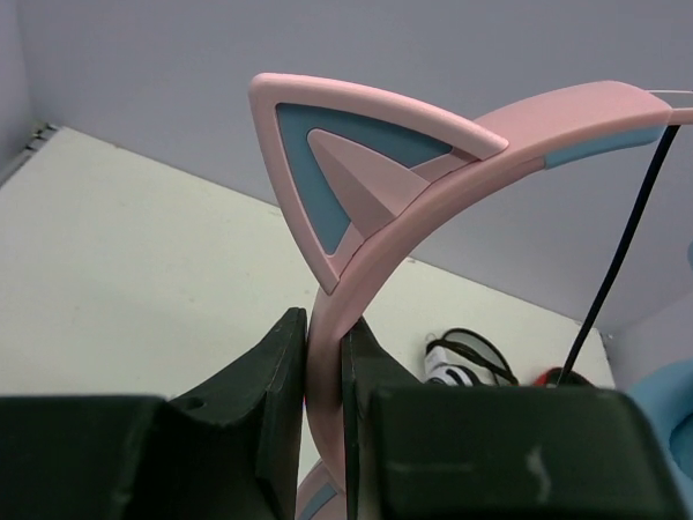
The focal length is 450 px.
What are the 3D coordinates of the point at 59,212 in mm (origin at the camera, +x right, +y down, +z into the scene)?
(-412, -69, 638)

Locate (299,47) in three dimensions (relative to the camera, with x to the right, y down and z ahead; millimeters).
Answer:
(-63, -284, 606)

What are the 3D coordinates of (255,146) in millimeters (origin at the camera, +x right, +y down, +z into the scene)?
(-146, -183, 728)

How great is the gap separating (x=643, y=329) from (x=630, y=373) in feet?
0.31

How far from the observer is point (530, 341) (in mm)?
858

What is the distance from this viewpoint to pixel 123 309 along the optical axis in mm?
588

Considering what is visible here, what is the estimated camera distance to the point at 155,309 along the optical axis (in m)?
0.60

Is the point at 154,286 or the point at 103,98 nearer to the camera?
the point at 154,286

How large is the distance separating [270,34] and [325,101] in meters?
0.58

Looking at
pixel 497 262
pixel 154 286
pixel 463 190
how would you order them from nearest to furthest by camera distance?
pixel 463 190, pixel 154 286, pixel 497 262

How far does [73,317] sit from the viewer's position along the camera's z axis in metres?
0.56

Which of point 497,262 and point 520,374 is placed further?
point 497,262

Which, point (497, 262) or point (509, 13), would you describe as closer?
point (509, 13)

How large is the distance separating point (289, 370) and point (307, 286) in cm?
63.4

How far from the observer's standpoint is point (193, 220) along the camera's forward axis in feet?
2.37

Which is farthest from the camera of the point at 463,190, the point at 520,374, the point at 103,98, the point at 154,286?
the point at 520,374

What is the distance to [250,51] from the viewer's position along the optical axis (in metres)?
0.62

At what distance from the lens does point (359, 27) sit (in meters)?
0.58

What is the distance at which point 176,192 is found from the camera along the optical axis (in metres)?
0.74

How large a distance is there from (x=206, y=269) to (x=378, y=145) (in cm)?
62.2

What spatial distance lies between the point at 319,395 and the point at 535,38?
591 millimetres

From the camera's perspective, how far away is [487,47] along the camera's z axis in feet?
1.90

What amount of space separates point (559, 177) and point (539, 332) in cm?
32.9
